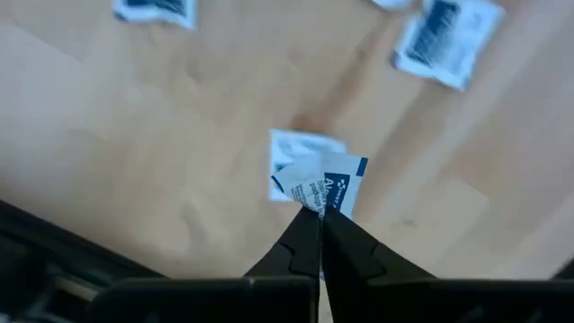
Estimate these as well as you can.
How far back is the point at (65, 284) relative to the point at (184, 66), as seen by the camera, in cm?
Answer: Approx. 3.1 centimeters.
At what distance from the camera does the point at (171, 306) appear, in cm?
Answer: Approx. 3.6 centimeters.
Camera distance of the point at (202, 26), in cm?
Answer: Approx. 16.8 centimeters.
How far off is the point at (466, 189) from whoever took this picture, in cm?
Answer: Approx. 19.9 centimeters.
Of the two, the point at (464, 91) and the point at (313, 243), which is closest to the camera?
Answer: The point at (313, 243).
